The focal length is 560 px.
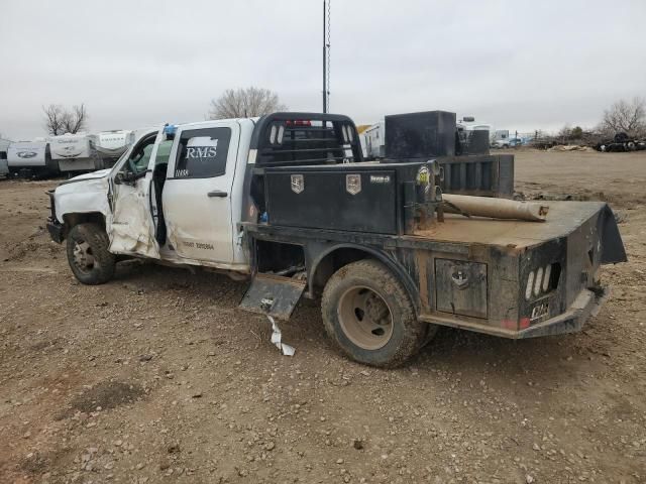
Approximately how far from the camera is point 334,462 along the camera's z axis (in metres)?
3.17

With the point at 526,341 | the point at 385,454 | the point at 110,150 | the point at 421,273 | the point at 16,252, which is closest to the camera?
the point at 385,454

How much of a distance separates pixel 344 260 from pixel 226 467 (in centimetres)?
196

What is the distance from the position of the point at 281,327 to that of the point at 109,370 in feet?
4.94

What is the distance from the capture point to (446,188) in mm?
5125

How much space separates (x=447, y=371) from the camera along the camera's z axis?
13.6ft

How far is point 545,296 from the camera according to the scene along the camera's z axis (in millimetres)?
3537

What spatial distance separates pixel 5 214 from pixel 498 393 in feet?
45.2

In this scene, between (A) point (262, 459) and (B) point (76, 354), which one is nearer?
(A) point (262, 459)

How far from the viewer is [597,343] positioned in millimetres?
4477

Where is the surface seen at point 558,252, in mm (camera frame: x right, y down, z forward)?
(1483, 67, 3504)

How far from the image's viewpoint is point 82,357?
4.74 metres

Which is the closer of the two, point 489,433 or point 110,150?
point 489,433

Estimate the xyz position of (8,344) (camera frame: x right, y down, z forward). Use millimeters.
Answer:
(-2891, 942, 5121)

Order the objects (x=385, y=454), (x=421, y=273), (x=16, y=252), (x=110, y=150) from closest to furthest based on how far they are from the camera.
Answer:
(x=385, y=454) → (x=421, y=273) → (x=16, y=252) → (x=110, y=150)

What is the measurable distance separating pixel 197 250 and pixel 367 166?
2.34 metres

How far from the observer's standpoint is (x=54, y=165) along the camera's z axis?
30.2m

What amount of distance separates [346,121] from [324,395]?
339 cm

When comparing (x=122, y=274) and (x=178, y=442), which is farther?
(x=122, y=274)

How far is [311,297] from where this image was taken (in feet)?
15.2

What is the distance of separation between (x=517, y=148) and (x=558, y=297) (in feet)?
170

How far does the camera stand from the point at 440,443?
329 cm

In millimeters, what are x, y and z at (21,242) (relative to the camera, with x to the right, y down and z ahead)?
(-5557, 9, 10273)
